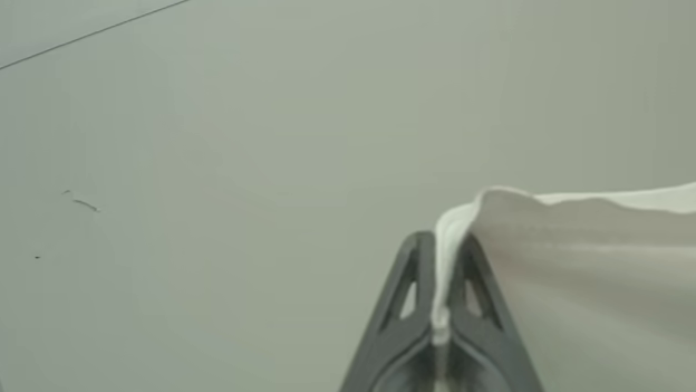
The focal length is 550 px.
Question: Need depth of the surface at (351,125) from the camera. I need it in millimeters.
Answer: 476

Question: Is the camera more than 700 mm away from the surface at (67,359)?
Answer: nope

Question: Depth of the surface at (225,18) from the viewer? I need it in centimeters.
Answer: 48.9

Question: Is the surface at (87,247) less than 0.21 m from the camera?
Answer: nope

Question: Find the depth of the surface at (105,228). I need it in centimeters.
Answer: 50.1

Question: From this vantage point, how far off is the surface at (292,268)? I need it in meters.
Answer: 0.488

